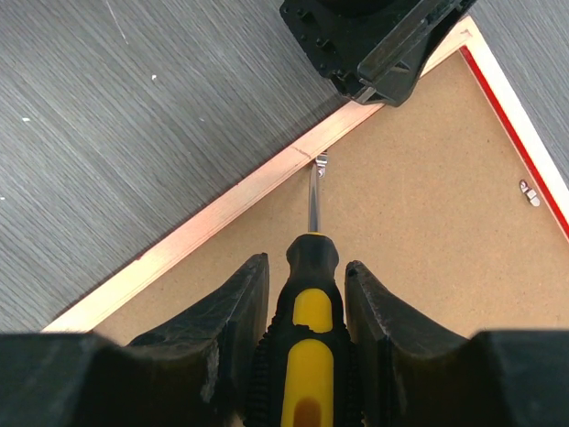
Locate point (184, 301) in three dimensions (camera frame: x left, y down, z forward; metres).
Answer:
(0.060, 0.054, 0.244)

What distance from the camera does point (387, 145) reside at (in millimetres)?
268

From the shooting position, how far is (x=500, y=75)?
0.907 feet

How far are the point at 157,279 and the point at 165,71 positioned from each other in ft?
0.41

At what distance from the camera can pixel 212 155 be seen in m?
0.25

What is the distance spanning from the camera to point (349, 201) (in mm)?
263

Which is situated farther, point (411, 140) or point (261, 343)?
point (411, 140)

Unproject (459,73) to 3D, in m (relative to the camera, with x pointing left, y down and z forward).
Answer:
(-0.126, -0.101, 0.277)

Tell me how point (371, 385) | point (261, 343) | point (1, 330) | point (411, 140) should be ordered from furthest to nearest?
point (411, 140)
point (1, 330)
point (261, 343)
point (371, 385)

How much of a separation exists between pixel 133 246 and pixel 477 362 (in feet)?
0.76

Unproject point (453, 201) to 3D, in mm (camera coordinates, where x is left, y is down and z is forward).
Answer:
(-123, -9, 279)

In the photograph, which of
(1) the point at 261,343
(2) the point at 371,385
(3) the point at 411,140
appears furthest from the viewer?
(3) the point at 411,140

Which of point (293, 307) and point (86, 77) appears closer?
point (293, 307)

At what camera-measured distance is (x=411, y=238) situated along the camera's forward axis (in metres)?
0.27

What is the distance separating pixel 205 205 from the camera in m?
0.25

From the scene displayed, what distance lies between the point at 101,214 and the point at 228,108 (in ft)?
0.33

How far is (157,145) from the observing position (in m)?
0.25

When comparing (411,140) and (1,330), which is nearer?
(1,330)

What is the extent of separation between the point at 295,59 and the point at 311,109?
34 mm

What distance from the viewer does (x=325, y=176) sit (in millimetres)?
260

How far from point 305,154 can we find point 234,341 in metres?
0.17

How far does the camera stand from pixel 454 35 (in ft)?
0.87

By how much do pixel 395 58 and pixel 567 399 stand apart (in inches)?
6.77
